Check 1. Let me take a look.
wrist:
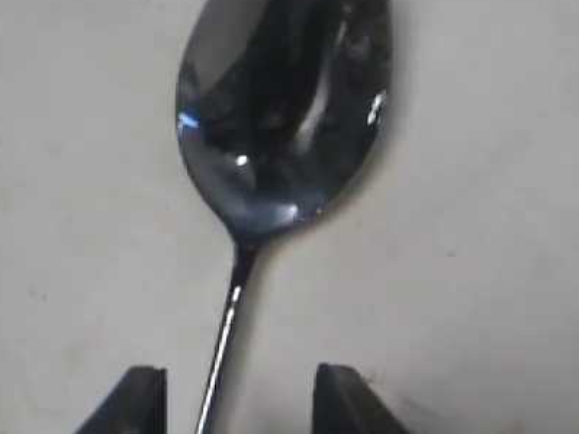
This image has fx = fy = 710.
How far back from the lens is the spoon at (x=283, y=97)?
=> 135 mm.
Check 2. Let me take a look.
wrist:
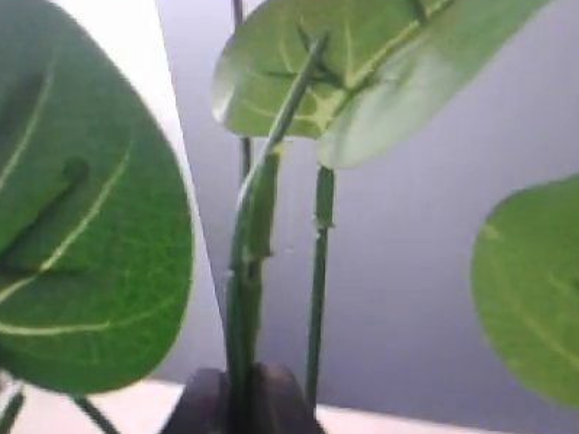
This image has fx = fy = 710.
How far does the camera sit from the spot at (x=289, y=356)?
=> 1053 mm.
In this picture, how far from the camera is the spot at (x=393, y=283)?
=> 929 mm.
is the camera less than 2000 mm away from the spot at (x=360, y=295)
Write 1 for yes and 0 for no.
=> 1
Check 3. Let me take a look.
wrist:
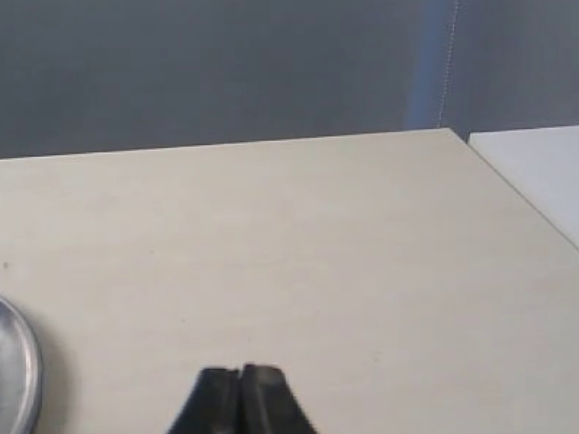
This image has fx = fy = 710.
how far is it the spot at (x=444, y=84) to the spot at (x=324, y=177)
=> 387 mm.
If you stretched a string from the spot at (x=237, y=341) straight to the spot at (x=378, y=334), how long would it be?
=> 93 mm.
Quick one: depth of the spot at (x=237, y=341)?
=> 464 mm.
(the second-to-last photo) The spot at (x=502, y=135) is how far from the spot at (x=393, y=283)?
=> 234 mm.
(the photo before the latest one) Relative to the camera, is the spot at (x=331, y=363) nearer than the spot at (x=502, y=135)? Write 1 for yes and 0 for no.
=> 0
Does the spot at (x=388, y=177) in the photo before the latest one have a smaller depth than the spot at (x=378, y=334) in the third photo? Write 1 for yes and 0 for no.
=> 0
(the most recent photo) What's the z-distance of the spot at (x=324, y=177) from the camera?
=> 657 mm.
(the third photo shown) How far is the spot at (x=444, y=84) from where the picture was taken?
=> 973 mm.
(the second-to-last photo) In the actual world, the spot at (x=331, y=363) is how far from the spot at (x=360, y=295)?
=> 125 mm.
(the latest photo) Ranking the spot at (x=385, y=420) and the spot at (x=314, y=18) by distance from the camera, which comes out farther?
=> The spot at (x=314, y=18).
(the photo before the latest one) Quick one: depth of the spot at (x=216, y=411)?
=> 97 mm.
